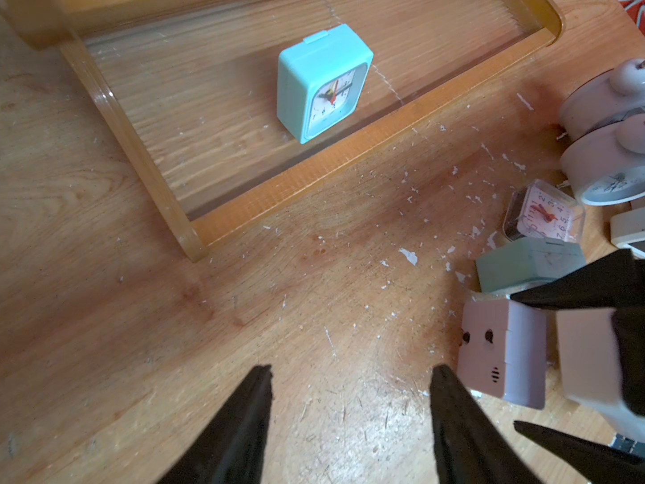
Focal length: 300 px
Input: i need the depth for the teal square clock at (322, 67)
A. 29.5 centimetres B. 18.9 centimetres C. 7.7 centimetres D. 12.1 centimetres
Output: B. 18.9 centimetres
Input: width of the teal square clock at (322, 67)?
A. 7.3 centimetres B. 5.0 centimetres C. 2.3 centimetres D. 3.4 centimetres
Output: A. 7.3 centimetres
